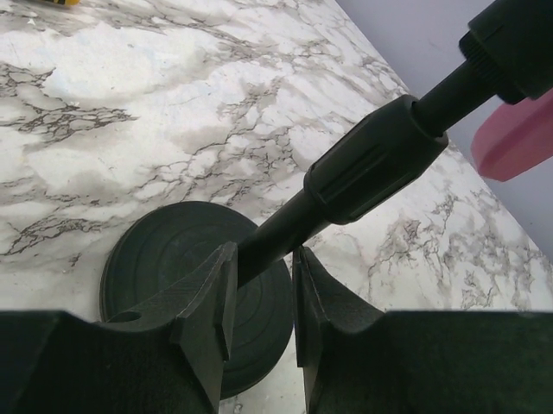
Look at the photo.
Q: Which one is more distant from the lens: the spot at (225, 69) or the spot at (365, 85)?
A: the spot at (365, 85)
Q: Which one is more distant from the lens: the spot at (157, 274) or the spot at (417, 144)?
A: the spot at (157, 274)
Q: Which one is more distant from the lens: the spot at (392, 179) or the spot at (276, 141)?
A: the spot at (276, 141)
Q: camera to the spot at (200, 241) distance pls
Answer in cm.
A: 20.0 cm
